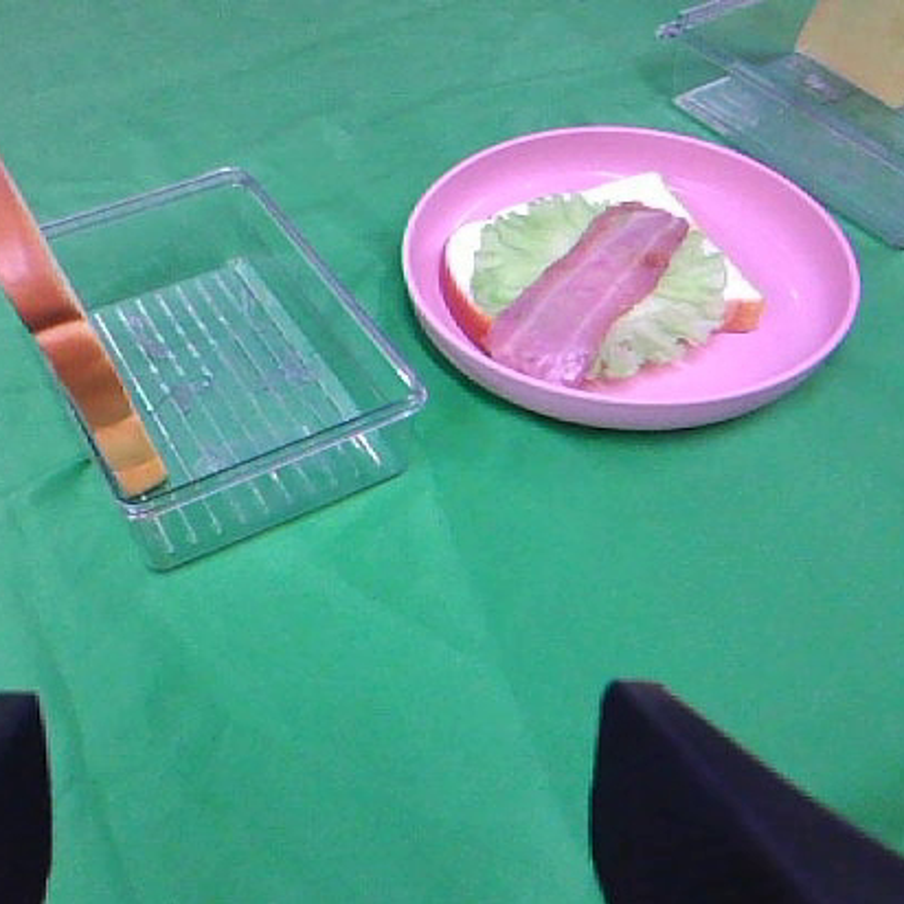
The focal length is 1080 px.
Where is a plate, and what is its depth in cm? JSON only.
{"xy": [771, 229], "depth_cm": 54.9}
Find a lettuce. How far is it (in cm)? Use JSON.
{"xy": [683, 312], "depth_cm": 49.4}
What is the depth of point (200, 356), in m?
0.53
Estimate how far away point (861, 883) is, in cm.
7.9
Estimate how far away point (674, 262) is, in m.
0.51
